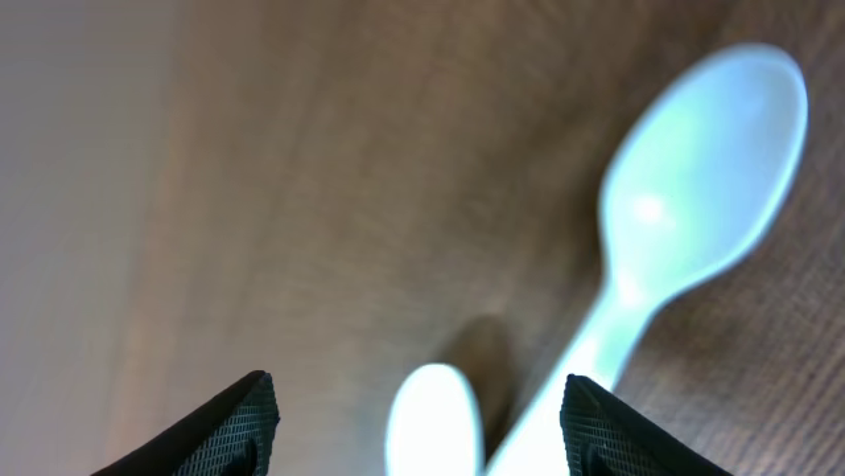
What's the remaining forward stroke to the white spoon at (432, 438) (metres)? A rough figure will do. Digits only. 0.03
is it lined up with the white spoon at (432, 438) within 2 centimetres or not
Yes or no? No.
